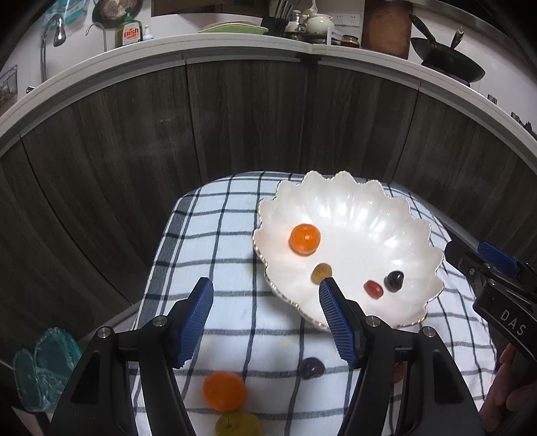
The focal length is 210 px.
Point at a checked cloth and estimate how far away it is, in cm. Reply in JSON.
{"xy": [218, 235], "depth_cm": 32.7}
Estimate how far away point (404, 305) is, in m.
0.216
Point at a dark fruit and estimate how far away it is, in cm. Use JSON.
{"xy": [393, 281], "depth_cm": 24.4}
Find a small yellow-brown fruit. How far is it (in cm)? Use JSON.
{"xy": [321, 272], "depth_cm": 25.6}
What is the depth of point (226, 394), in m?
0.143
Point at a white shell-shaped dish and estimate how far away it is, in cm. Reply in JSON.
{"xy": [352, 215], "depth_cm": 34.9}
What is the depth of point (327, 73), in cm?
51.7
